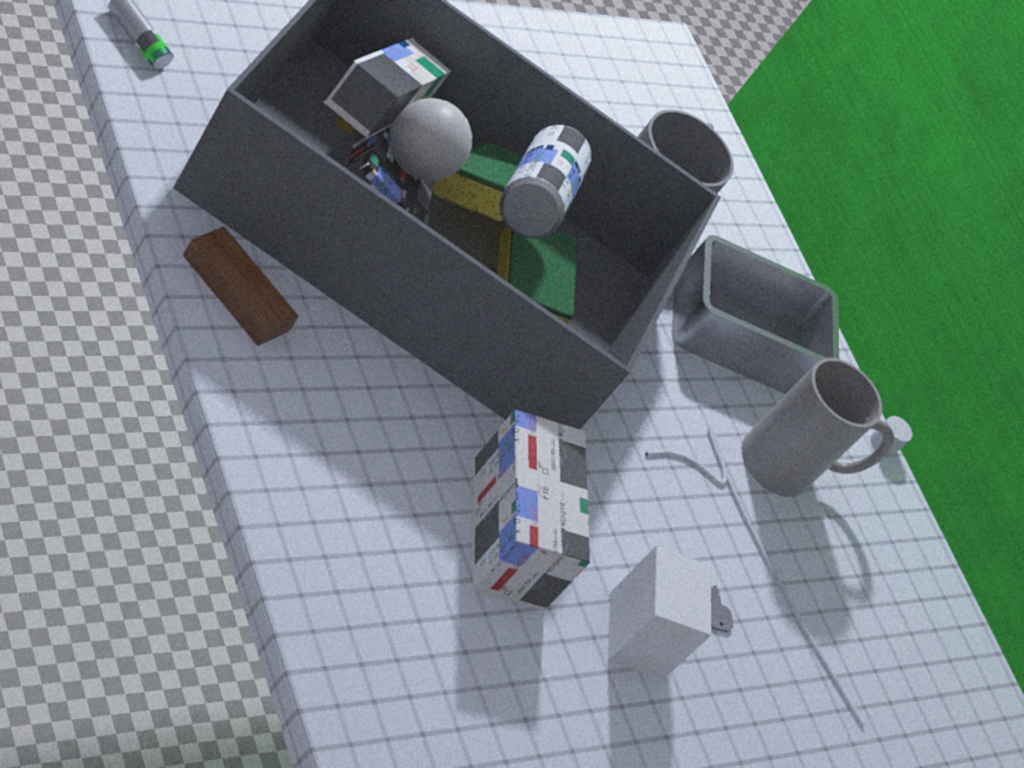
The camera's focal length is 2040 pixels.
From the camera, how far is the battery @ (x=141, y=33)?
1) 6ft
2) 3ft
1
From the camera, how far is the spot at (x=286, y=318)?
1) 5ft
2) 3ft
1
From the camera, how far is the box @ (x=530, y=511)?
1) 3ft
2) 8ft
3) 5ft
3
